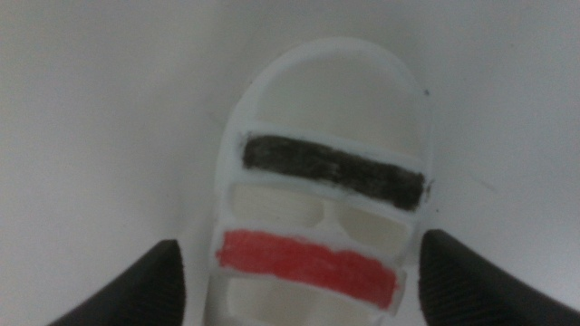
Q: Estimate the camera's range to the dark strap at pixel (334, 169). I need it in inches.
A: 3.6 inches.
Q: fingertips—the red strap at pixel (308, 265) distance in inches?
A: 1.3 inches.
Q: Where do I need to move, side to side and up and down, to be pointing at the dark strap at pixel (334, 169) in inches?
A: 0.2 inches right and 1.5 inches up.
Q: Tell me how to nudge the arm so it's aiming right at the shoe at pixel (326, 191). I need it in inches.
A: 0.2 inches right and 1.3 inches up.
